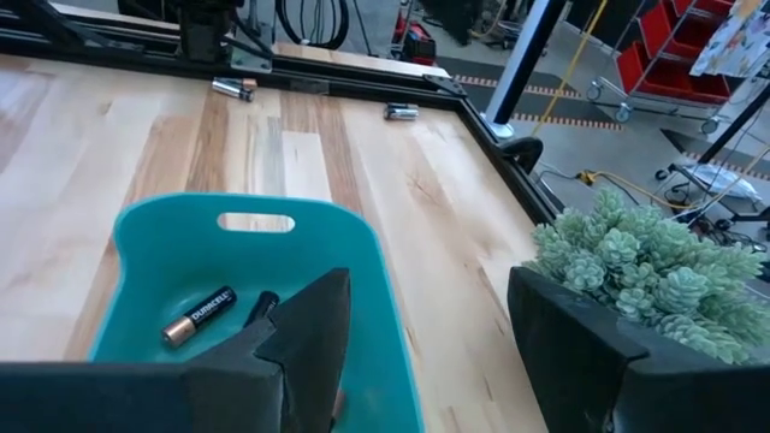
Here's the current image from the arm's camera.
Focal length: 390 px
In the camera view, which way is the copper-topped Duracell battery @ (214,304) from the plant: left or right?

left

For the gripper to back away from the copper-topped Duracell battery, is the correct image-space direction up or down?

up

